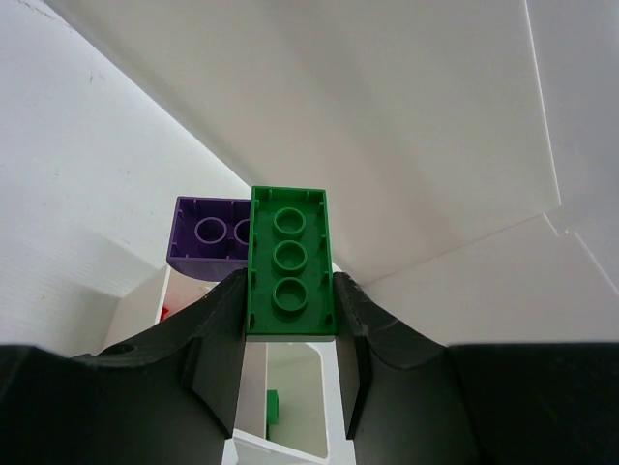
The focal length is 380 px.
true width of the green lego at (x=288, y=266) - 31 mm
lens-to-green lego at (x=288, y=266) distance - 144 mm
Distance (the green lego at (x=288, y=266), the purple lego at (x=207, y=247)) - 39 mm
